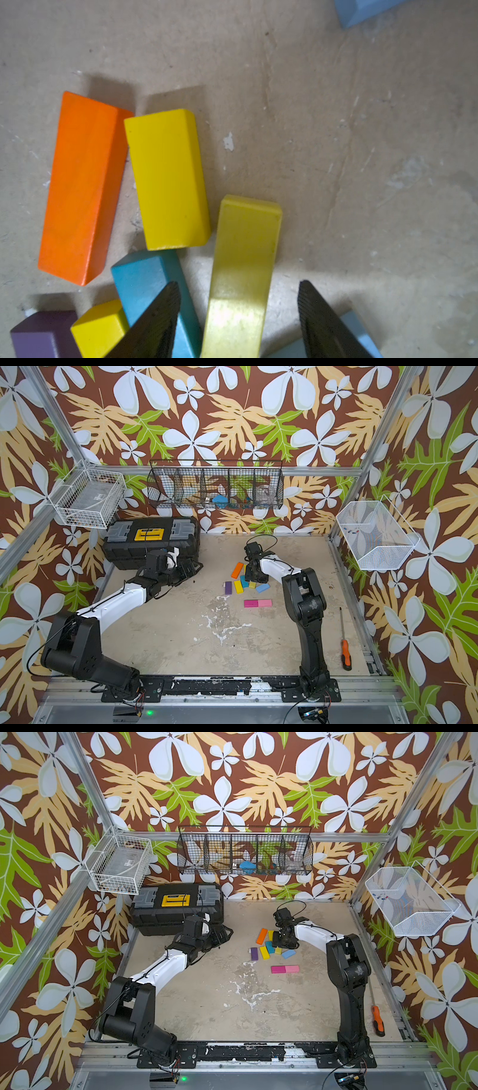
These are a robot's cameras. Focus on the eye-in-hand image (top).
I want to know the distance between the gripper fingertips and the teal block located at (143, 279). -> around 0.048 metres
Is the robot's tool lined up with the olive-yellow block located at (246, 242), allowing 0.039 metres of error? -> yes
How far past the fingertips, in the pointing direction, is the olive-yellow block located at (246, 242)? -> around 0.010 metres
